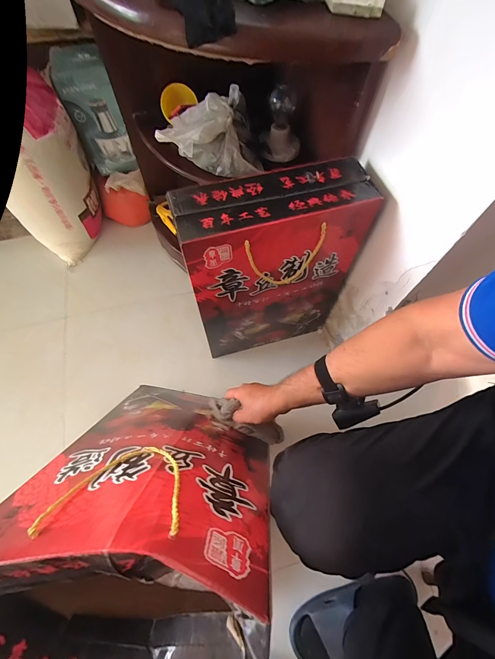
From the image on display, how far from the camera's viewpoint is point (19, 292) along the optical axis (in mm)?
972

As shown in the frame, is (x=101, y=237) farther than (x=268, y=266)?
Yes

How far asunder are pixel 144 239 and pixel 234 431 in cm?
82.0

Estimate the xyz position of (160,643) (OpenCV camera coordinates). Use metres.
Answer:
(-0.096, 0.347, 0.316)

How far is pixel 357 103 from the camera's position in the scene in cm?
47.3

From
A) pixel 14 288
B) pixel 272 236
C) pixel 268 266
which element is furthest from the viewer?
pixel 14 288

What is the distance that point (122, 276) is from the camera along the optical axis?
1022 mm

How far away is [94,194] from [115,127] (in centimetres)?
21.8

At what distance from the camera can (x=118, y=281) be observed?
1.012 m

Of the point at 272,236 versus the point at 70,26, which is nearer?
the point at 272,236

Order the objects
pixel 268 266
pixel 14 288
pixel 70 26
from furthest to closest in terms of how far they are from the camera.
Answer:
pixel 14 288, pixel 70 26, pixel 268 266

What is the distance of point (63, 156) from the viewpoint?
798mm

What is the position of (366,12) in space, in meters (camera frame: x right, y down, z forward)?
(0.157, -0.420, 0.379)

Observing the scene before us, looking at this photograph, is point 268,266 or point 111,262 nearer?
point 268,266

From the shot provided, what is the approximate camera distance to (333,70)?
42.7 cm

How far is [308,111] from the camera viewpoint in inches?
22.28

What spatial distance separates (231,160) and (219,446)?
0.577 m

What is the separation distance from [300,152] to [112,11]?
1.442ft

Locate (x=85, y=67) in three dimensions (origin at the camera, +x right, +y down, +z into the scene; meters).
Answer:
(-0.429, -0.695, 0.760)

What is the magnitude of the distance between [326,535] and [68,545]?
23.9 centimetres

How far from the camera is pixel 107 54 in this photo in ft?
2.060

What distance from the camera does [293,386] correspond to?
1.478 ft

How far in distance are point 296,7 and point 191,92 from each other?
0.390 m
